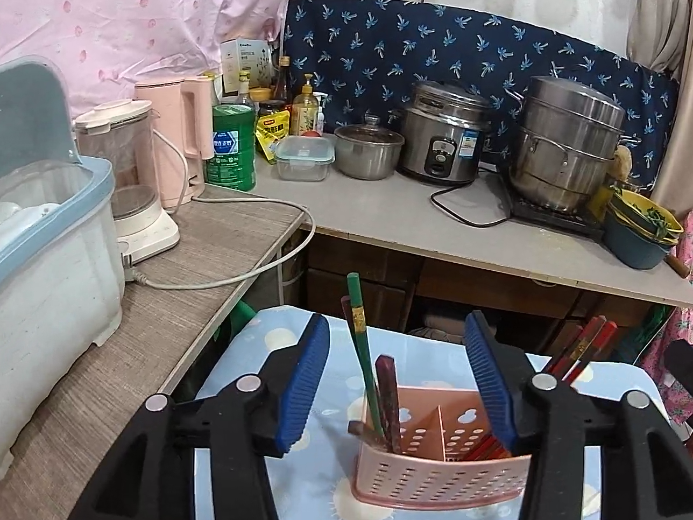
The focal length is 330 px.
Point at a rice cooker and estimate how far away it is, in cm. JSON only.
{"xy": [446, 124], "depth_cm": 80.7}
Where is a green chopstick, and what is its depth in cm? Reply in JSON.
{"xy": [354, 282], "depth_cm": 20.1}
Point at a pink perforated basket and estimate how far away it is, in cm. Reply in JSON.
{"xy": [482, 484], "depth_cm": 21.1}
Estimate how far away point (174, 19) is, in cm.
48.5
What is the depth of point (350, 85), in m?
1.08
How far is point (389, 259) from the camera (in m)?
0.78
